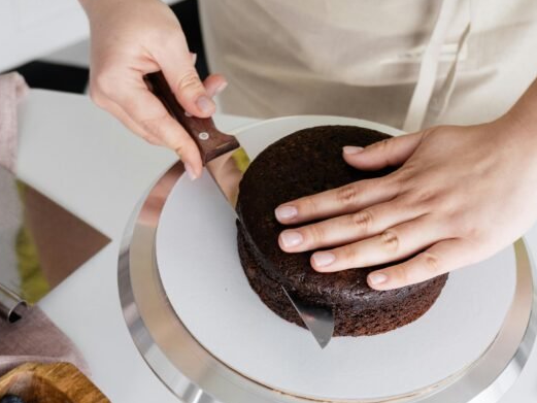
the cake turntable distance from viewpoint (cm)	77.4
the white parchment round breadth (cm)	24.1
true width of the chocolate cake (cm)	15.3
distance from the cake turntable at (x=283, y=359) to the carved wooden dish at (x=36, y=394) (cm)	17.6
